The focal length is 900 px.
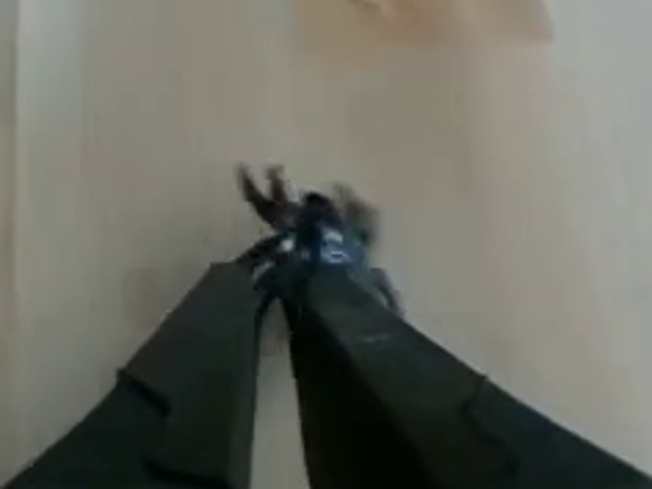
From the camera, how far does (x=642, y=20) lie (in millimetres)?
158

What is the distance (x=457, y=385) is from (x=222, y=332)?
2.2 cm

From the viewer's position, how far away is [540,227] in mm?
138

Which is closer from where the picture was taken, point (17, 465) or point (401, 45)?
point (17, 465)

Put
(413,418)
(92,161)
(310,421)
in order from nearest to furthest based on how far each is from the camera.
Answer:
(413,418) → (310,421) → (92,161)

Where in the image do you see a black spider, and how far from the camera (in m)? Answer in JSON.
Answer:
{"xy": [305, 233], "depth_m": 0.123}

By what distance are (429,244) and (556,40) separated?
45 mm

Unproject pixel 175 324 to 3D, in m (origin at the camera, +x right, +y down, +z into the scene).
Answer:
(-0.015, 0.008, 0.087)

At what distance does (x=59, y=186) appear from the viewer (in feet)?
0.413

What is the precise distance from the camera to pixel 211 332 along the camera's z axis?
0.279 ft

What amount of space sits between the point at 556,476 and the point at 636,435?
0.069m

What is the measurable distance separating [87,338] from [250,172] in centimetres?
3.4

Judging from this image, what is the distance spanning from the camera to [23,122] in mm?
129

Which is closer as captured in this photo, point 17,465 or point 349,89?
point 17,465

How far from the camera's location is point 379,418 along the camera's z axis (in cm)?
7.6

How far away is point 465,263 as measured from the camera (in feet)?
0.439

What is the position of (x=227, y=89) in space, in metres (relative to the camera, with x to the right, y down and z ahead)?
(-0.015, -0.024, 0.137)

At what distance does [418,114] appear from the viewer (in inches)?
5.59
